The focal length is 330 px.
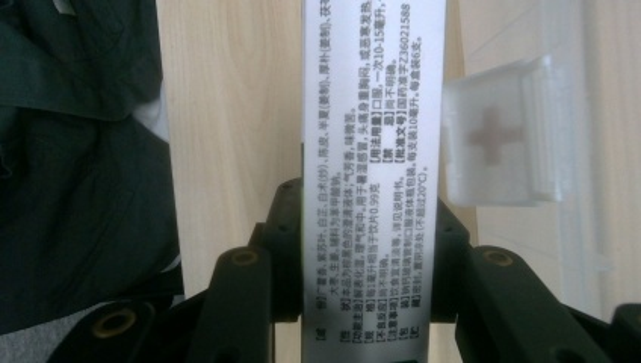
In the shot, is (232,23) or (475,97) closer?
(475,97)

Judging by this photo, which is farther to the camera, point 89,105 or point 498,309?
point 89,105

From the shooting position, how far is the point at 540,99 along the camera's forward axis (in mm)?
139

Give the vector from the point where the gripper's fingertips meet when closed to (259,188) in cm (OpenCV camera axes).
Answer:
(-5.2, -0.1, 12.4)

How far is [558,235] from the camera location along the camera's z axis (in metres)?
0.243

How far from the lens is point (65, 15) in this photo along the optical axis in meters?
0.287

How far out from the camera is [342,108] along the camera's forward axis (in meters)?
0.065

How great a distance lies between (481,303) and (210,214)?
20.6 cm

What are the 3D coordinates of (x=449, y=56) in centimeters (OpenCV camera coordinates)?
(9.2, -8.8, 23.2)

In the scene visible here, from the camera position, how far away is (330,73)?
0.064 metres

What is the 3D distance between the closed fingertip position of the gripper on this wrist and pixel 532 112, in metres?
0.097

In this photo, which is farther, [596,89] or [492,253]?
[596,89]

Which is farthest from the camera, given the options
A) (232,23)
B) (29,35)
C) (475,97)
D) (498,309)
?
(29,35)

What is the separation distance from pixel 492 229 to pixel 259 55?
0.211 metres

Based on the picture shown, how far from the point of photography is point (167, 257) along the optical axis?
34.1 cm

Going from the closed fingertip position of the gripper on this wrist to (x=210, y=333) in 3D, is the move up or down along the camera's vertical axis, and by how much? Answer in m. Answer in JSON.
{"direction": "down", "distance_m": 0.018}

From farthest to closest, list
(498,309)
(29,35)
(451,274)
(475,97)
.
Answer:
(29,35) > (475,97) > (451,274) > (498,309)

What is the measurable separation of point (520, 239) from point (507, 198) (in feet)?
0.346

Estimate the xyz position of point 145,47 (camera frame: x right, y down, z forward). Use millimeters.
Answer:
(-167, -128, 312)

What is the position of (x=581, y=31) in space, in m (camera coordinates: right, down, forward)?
(0.186, -0.107, 0.232)

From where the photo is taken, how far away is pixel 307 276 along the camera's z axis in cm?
7.1

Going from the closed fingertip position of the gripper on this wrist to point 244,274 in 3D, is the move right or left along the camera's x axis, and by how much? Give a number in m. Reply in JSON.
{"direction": "left", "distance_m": 0.024}

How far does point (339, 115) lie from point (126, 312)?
55 millimetres

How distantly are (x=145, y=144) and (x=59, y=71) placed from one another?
86 millimetres

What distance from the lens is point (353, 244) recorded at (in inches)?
2.74

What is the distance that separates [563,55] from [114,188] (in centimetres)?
38.5

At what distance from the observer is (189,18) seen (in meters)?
0.228
